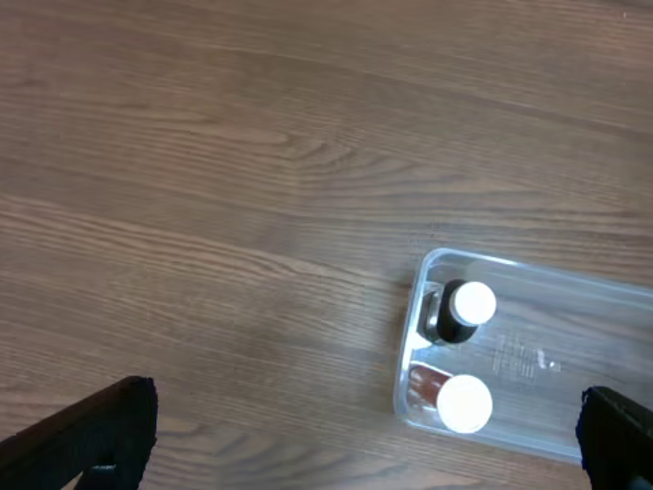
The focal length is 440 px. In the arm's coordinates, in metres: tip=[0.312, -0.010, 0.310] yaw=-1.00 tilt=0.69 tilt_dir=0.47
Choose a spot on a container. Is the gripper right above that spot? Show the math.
Container: pixel (580, 332)
Spot straight below the gripper: (334, 361)
Offset right in the image ≈ 0.236 m
Offset up in the image ≈ 0.029 m
Image right, in the arm's axes = (cos(yaw), sin(yaw)) = (cos(-1.00), sin(-1.00)) = (0.540, -0.841)
Image up, in the arm's axes = (-sin(yaw), cos(yaw)) = (0.841, 0.540)
Move = offset right × image right + offset up × image up = 0.236 × (0.540, -0.841) + 0.029 × (0.841, 0.540) = (0.152, -0.183) m
New position = tip + move = (0.312, -0.010) + (0.152, -0.183) = (0.464, -0.193) m
Length of the move = √(0.152² + (-0.183)²) = 0.238 m
Lined up (within 0.02 m)? 0.238 ≥ 0.02, so no
